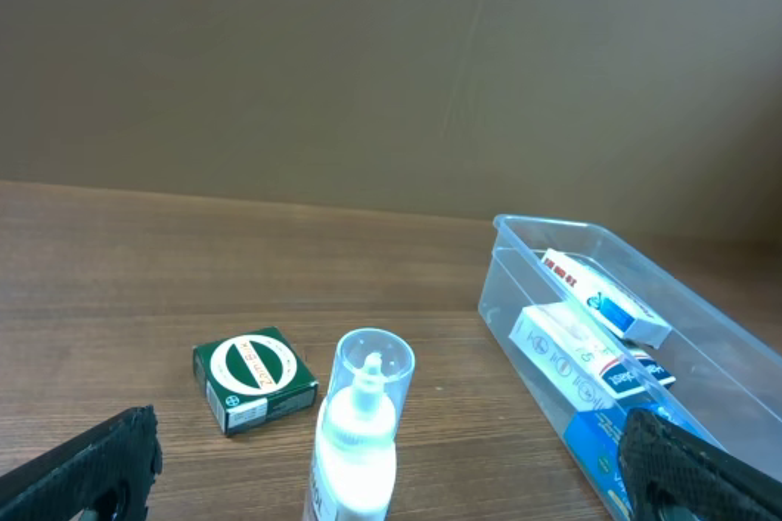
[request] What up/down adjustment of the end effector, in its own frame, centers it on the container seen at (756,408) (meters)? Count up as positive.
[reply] -0.161
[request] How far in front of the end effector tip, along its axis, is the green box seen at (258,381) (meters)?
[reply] 0.174
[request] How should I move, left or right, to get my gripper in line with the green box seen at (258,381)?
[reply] left
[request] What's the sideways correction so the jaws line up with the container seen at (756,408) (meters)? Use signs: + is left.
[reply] -0.251
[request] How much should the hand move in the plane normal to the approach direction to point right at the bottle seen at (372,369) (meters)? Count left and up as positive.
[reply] [0.006, -0.041]
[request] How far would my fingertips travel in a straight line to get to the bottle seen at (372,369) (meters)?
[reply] 0.082
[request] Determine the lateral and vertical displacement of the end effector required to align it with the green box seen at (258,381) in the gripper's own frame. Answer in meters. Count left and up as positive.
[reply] [0.085, -0.134]
